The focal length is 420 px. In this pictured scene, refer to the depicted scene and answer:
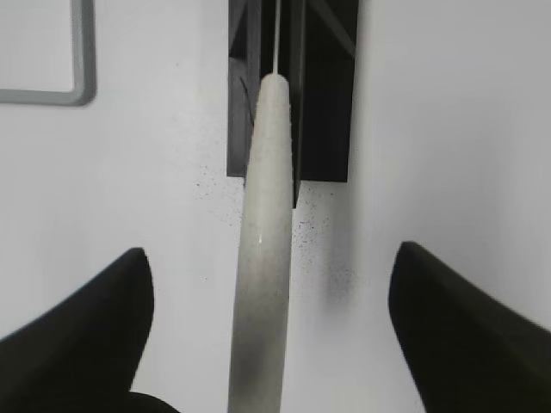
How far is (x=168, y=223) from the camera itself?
293 millimetres

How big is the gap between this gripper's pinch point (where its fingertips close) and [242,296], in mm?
25

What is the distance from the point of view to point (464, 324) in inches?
3.20

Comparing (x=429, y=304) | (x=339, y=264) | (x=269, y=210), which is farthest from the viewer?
(x=339, y=264)

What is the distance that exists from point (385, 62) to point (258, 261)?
18.0 centimetres

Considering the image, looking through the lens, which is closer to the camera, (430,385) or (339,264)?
(430,385)

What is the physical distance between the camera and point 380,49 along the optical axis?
10.46 inches

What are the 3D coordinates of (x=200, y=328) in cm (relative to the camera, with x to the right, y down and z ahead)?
(-5.5, 9.8, 30.2)

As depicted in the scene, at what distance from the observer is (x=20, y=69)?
0.279m

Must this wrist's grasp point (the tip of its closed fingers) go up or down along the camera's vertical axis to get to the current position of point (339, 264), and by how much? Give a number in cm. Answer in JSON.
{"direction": "down", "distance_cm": 2.5}

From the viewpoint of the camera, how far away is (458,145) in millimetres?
272

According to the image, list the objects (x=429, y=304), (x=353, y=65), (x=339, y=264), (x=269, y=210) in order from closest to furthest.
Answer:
1. (x=429, y=304)
2. (x=269, y=210)
3. (x=353, y=65)
4. (x=339, y=264)

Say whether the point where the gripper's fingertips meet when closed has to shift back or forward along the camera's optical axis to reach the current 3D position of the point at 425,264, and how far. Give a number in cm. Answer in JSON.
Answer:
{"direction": "back", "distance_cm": 1.9}

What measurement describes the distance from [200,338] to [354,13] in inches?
9.52

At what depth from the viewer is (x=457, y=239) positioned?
281mm

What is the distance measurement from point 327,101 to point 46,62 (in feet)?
0.604

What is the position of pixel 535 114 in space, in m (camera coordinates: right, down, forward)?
(0.161, -0.047, 0.266)

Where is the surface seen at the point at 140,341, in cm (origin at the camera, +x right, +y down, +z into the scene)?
(-3.6, 3.9, 11.1)

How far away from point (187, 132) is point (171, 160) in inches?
0.85

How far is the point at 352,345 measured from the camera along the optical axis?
0.973 ft

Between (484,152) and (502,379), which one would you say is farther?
(484,152)

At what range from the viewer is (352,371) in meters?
0.299

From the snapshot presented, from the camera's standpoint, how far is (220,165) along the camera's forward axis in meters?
0.284

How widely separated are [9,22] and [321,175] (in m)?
0.224

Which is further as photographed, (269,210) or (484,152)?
(484,152)

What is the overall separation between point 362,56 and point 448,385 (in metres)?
0.219

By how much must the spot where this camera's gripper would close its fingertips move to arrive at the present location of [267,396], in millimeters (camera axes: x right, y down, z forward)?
(-2, 44, 22)
